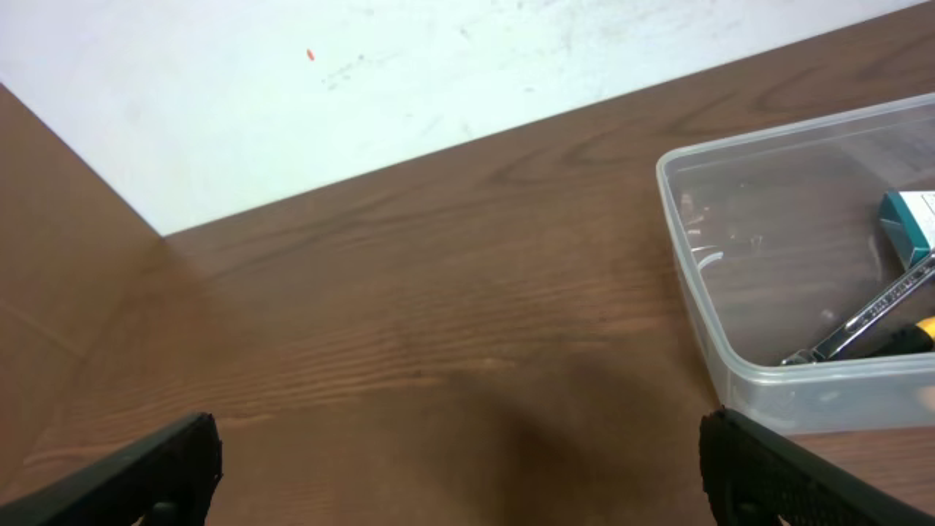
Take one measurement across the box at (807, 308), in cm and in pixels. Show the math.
Physical span ≈ 20.2 cm
Opposite edges: (795, 125), (815, 431)
Span in the image = √((815 − 795)² + (431 − 125)²) = 307 px
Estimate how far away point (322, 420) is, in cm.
40.2
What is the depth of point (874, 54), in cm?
50.2
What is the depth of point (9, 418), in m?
0.490
